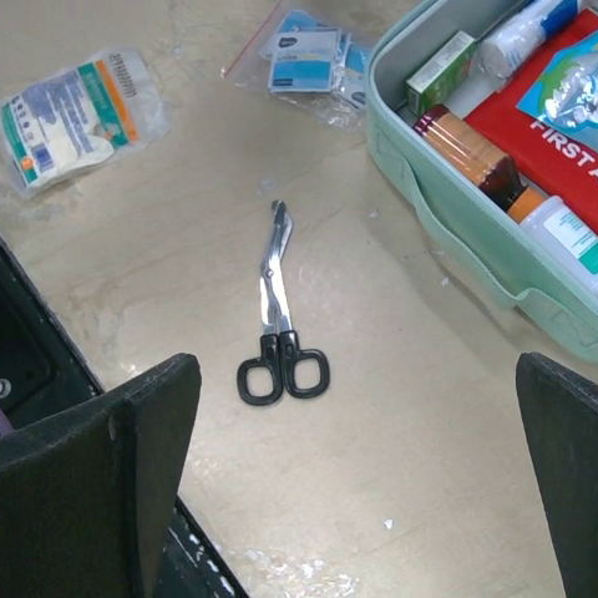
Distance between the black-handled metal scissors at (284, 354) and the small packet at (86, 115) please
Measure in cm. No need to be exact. 25
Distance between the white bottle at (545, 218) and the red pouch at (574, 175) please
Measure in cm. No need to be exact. 6
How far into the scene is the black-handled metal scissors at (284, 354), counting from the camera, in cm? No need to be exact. 37
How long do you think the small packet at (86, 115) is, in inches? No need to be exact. 5
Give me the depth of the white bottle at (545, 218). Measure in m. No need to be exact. 0.33
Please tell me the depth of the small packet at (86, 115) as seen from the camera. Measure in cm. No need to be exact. 42
